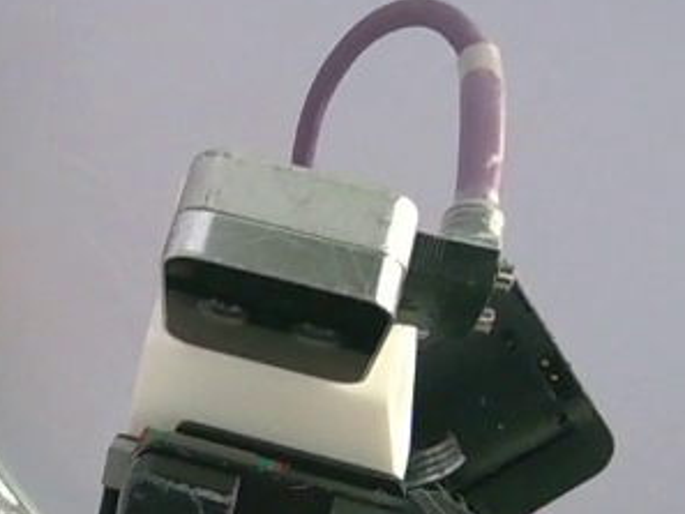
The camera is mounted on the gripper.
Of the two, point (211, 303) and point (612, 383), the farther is point (612, 383).
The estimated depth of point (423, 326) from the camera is 7.6 in.
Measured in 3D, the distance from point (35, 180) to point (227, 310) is 21.9 in.
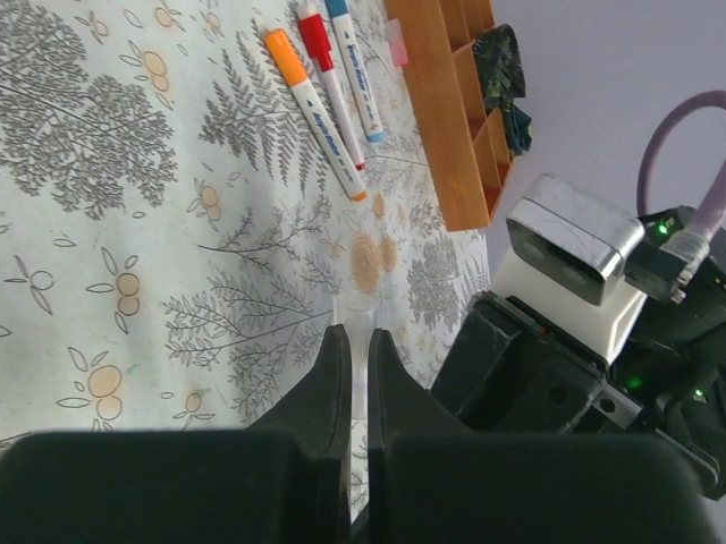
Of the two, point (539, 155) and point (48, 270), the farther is point (539, 155).
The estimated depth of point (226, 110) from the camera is 9.7 in.
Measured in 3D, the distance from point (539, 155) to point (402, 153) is 14.4 in.
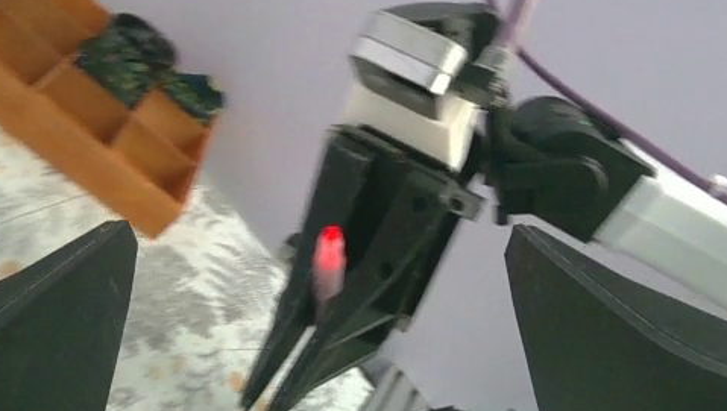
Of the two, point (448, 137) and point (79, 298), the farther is point (448, 137).
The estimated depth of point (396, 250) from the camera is 11.4 in.
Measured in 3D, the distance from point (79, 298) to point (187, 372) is 18.5 in.
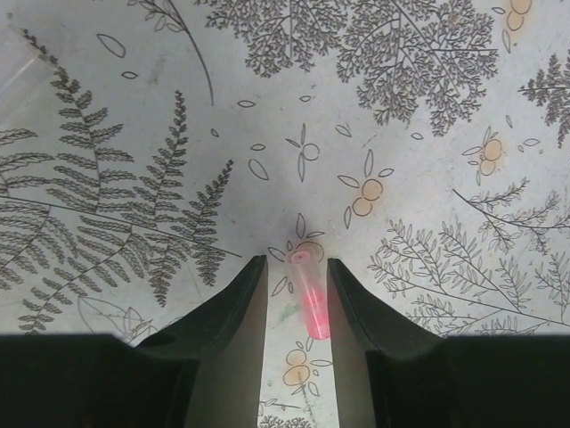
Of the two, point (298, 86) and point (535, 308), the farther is point (535, 308).
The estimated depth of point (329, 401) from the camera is 7.3 in.
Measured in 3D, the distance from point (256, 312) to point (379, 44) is 4.1 in.
